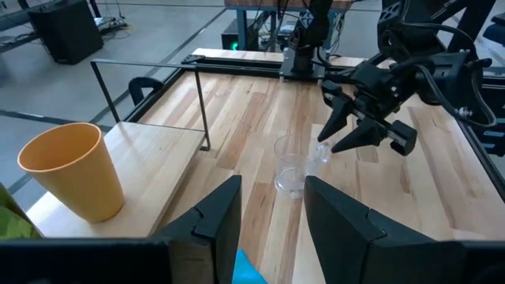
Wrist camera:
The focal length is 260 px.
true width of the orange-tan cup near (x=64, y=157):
84 mm
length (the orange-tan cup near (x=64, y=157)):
133 mm
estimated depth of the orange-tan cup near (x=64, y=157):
327 mm
